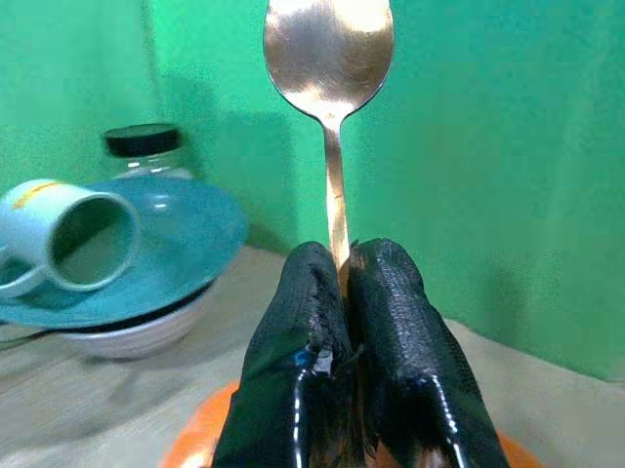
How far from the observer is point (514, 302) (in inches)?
11.39

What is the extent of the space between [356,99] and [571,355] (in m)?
0.264

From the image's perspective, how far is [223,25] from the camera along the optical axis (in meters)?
0.394

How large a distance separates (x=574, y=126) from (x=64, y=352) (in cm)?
43.3

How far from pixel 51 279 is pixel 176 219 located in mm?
134

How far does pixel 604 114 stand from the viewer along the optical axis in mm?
215

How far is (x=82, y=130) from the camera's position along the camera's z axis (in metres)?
0.496

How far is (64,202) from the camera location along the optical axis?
283 mm

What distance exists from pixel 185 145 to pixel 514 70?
1.301 ft

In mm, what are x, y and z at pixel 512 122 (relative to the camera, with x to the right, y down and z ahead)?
(124, -67, 247)

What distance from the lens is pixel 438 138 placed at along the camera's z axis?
0.283 m

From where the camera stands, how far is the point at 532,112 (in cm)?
23.7

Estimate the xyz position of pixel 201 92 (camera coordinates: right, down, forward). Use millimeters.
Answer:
(-128, -157, 451)

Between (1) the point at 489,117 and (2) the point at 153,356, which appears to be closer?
(1) the point at 489,117

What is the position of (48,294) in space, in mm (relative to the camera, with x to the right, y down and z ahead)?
(-197, 49, 291)

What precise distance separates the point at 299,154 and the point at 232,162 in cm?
10.7

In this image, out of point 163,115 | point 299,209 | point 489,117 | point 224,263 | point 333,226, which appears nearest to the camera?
point 333,226

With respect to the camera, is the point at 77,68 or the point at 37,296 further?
the point at 77,68

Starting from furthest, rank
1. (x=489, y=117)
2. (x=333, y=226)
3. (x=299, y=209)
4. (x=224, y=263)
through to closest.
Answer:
(x=299, y=209) > (x=224, y=263) > (x=489, y=117) > (x=333, y=226)

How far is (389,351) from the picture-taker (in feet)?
0.201

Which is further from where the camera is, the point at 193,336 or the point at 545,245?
the point at 193,336

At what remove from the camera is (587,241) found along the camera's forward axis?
9.58 inches

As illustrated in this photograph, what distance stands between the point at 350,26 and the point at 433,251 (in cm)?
23.2
